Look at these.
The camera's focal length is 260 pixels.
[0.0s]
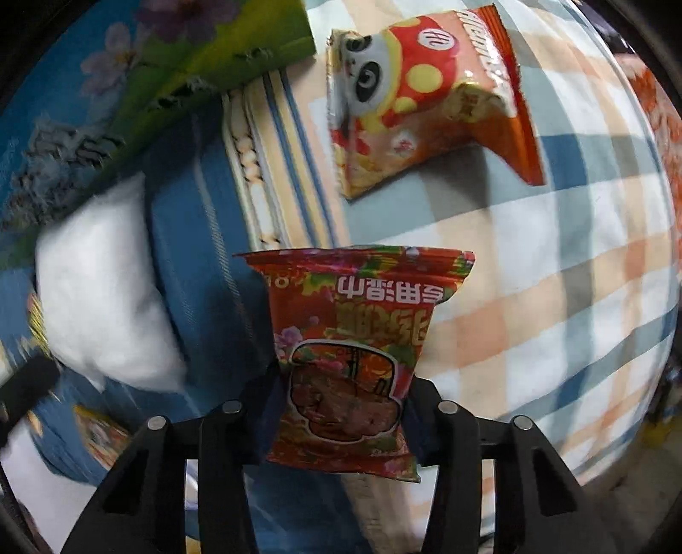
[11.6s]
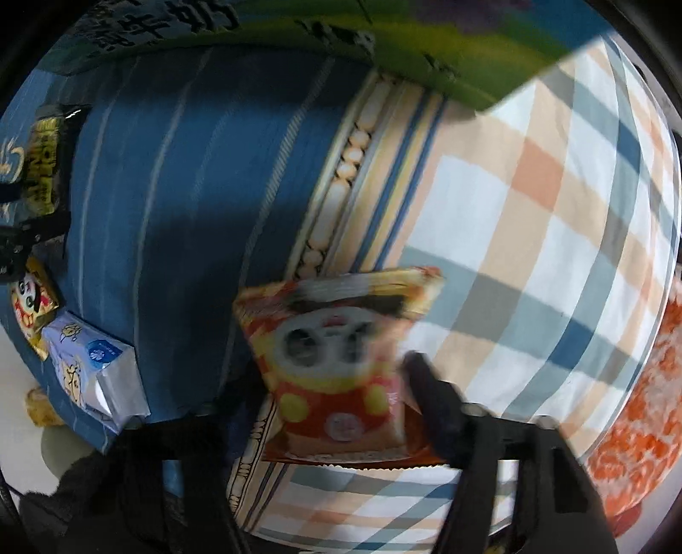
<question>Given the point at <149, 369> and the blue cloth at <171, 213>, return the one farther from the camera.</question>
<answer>point at <149, 369></answer>
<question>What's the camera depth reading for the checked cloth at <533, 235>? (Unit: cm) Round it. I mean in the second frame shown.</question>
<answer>10</answer>
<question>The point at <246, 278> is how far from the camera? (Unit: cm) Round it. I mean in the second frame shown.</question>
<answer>11</answer>
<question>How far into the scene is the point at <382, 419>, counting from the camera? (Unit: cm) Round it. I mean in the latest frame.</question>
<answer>8</answer>
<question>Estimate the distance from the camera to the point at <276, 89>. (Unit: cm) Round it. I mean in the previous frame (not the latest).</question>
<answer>10</answer>
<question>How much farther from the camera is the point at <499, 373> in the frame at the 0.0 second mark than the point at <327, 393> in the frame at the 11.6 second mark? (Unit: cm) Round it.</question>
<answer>4</answer>
